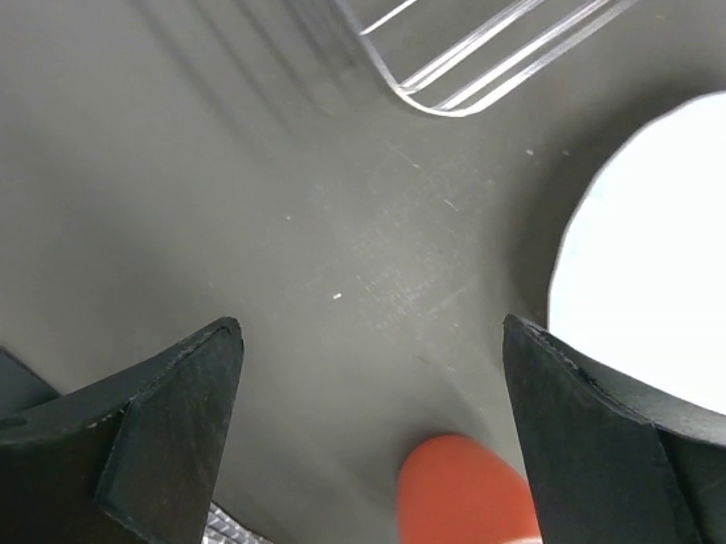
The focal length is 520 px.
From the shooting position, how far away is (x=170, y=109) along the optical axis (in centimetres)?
24.1

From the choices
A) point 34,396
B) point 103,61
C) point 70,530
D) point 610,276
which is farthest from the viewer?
point 610,276

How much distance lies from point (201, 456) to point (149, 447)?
0.029 m

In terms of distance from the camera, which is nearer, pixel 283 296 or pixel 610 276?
pixel 283 296

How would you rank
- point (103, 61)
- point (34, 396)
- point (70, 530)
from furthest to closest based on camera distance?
1. point (34, 396)
2. point (103, 61)
3. point (70, 530)

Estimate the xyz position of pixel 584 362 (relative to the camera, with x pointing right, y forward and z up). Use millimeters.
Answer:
(46, 105, -18)

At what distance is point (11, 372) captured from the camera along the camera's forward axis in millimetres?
256

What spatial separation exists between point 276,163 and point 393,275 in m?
0.085

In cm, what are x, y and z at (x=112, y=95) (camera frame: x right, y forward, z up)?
(-11.6, 23.5, 8.2)

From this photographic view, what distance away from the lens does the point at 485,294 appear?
29.1cm

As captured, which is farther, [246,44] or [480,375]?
[480,375]

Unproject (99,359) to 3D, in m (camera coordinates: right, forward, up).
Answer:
(-0.135, 0.263, -0.045)

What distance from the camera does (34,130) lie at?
0.234m

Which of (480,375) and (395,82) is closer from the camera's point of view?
(395,82)

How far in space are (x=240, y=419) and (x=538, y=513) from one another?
0.658ft

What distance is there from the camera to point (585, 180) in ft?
0.936

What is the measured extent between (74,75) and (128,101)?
2.5 cm

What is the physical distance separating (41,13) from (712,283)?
1.255 feet

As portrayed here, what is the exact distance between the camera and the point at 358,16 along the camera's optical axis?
24.5 cm

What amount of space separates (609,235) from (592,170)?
45mm

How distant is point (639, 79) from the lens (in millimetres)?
277

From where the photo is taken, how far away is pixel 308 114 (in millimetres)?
252

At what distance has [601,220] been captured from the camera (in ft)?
0.826
